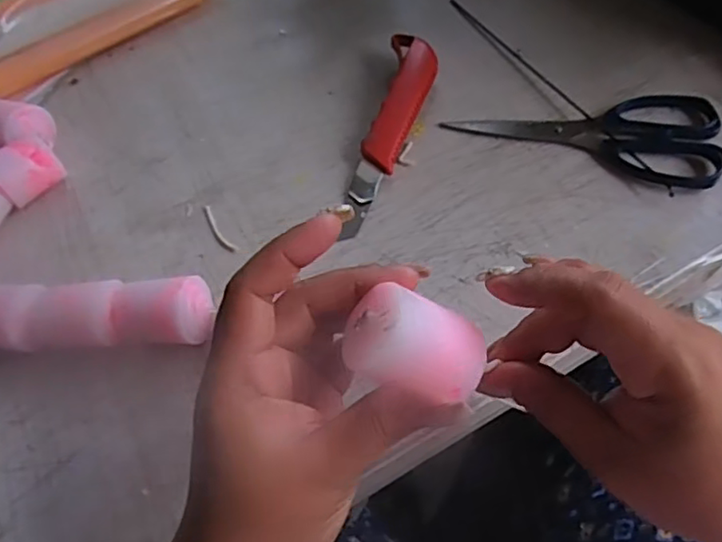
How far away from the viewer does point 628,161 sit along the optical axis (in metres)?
0.39

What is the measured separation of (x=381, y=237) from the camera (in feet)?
1.27

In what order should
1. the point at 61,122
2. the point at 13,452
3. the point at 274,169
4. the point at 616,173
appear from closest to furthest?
the point at 13,452 → the point at 616,173 → the point at 274,169 → the point at 61,122

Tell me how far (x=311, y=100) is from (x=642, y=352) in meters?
0.34

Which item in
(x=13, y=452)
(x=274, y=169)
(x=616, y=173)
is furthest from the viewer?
(x=274, y=169)

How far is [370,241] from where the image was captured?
0.39m

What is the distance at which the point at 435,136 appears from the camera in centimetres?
42.7

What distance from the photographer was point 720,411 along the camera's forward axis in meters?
0.18

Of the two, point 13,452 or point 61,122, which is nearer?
point 13,452

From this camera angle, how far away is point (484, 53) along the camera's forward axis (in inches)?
18.42

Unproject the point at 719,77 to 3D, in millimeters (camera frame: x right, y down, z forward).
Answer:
(261, -141, 425)

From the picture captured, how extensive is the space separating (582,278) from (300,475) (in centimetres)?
11.4

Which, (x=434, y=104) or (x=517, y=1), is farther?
(x=517, y=1)

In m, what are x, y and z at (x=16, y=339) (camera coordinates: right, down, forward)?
(-0.193, 0.038, 0.353)

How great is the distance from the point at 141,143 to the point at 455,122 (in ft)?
0.75

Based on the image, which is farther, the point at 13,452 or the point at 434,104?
the point at 434,104

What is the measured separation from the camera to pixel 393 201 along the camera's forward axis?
0.40m

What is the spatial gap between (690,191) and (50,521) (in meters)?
0.42

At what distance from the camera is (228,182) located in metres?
0.43

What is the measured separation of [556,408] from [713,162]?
0.25m

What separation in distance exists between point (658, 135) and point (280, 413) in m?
0.32

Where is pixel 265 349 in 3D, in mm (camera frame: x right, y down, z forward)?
(-34, 28, 217)

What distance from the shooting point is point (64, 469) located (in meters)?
0.34
